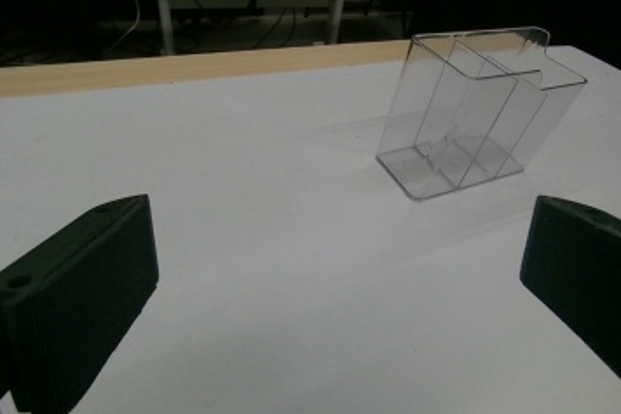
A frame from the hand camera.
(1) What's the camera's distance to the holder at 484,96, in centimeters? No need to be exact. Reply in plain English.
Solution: The camera sees the holder at 484,96 at a depth of 23 cm.
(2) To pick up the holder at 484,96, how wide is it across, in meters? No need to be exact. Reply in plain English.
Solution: The holder at 484,96 is approximately 0.13 m in width.
